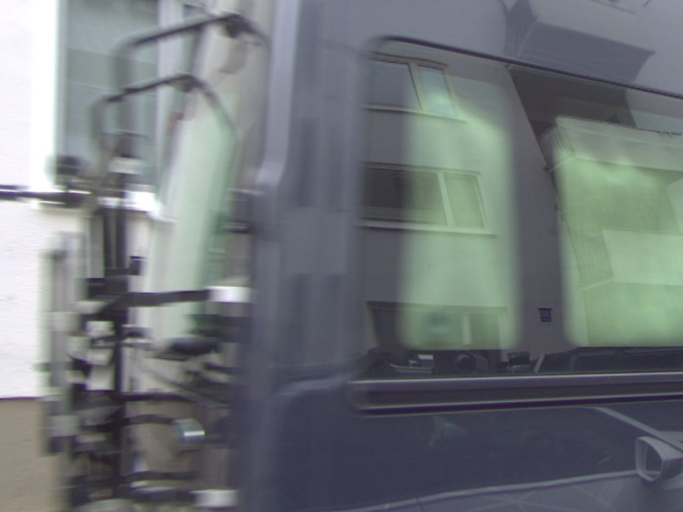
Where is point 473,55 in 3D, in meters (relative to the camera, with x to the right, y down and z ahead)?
(0.25, -0.37, 1.38)

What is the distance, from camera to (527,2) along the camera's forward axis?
143 cm

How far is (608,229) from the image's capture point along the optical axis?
1561 mm

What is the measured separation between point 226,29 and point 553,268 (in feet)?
2.50

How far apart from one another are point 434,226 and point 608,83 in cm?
56

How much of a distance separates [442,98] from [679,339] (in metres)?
0.70

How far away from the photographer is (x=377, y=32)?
1.31 metres

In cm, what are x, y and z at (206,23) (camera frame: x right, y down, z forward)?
(-30, -51, 177)

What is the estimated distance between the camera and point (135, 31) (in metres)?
1.48

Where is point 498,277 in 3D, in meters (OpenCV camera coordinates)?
(0.30, 0.04, 1.38)

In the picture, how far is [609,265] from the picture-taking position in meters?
1.46

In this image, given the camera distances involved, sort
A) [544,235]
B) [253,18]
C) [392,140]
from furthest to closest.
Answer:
[544,235] → [253,18] → [392,140]

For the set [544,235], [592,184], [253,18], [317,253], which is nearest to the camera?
[317,253]

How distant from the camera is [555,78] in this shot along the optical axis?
1525mm

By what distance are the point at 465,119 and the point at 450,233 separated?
0.81 ft

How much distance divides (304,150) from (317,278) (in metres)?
0.20

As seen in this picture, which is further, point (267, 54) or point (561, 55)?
point (561, 55)

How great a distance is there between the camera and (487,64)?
1.41 metres

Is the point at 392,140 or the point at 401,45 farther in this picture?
the point at 401,45

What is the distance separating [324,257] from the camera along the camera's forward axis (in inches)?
46.5

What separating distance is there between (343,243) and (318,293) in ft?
0.30

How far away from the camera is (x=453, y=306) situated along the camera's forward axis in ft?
4.20

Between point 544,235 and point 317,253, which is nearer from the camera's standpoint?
point 317,253
